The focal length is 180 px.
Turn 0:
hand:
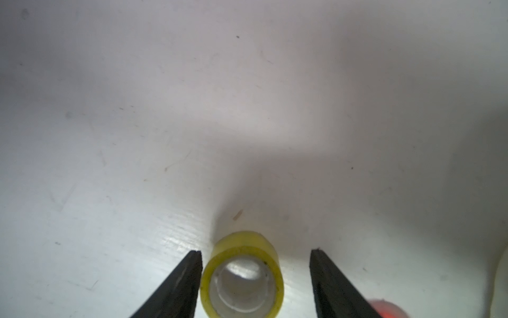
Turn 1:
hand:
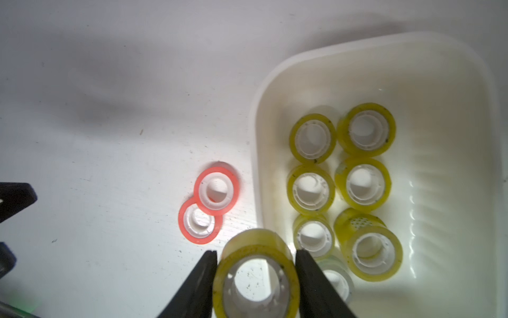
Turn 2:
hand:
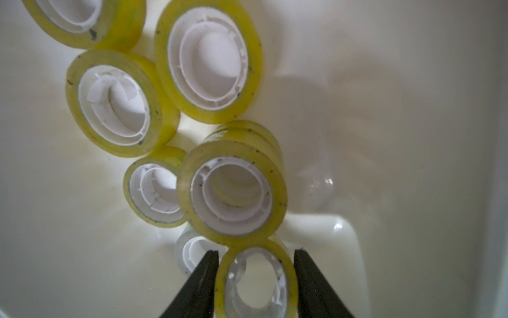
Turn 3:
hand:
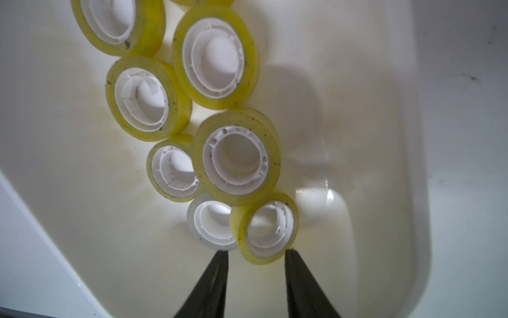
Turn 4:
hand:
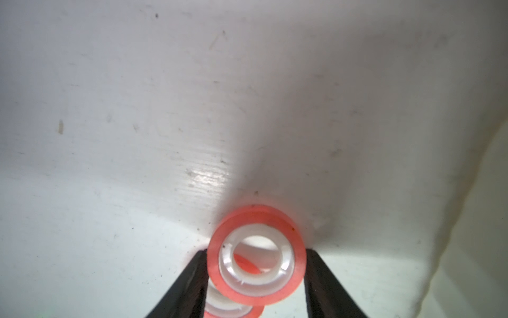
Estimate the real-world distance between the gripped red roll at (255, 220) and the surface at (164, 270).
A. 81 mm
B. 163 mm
A
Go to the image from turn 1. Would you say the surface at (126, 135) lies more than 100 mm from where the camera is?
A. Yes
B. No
A
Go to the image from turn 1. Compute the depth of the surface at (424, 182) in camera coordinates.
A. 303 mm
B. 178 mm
B
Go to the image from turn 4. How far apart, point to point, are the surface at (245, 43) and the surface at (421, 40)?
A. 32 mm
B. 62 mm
B
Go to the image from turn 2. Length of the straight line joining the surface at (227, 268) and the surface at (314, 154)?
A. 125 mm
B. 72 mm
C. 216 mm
B
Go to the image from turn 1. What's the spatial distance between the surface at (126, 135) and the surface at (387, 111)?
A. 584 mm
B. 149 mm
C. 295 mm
C
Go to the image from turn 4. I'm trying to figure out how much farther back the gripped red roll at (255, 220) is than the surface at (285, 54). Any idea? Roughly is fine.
21 mm
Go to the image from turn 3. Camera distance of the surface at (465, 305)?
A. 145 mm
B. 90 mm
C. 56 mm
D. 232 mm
A
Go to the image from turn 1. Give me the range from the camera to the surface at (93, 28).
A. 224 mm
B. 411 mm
A
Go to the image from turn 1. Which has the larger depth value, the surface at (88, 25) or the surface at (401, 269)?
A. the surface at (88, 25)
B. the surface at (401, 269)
A
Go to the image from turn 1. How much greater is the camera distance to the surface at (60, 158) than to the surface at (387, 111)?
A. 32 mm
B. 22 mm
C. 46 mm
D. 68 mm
D
